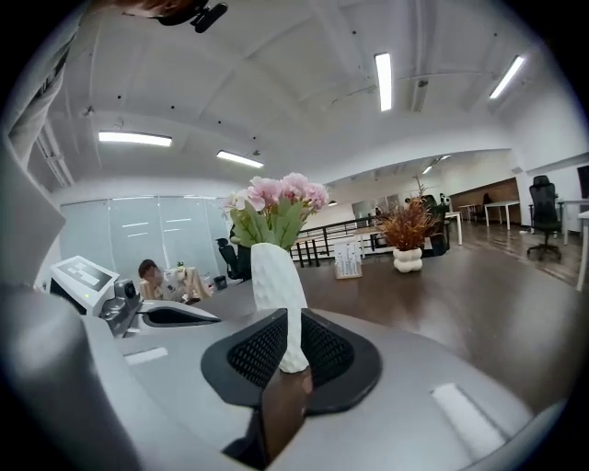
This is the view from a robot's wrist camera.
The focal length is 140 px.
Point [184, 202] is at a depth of 2674 mm.
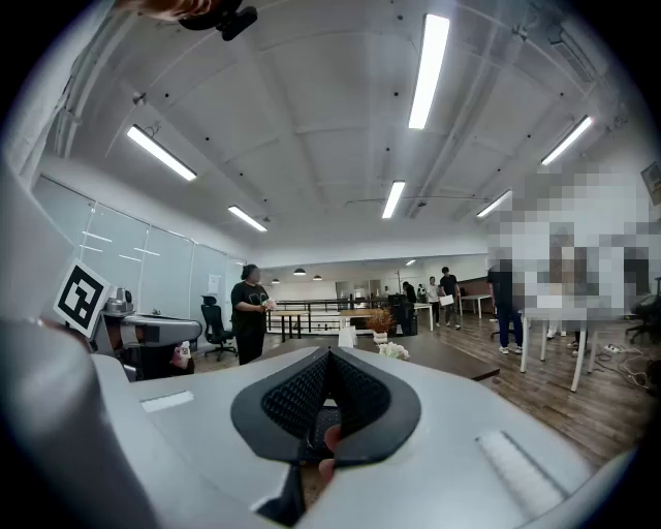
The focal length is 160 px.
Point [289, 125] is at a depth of 1902 mm.
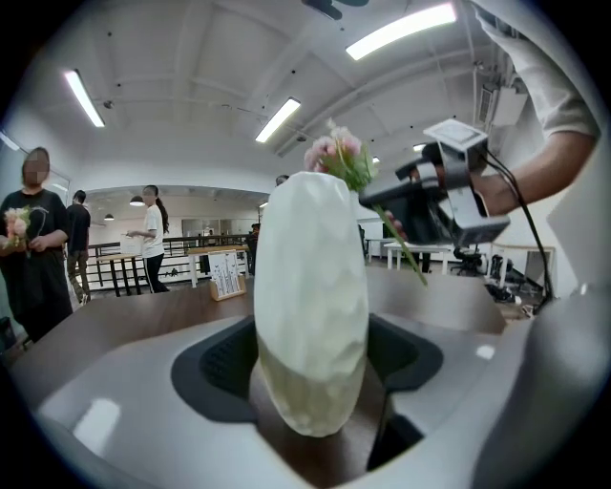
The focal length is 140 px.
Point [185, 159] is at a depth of 2266 mm.
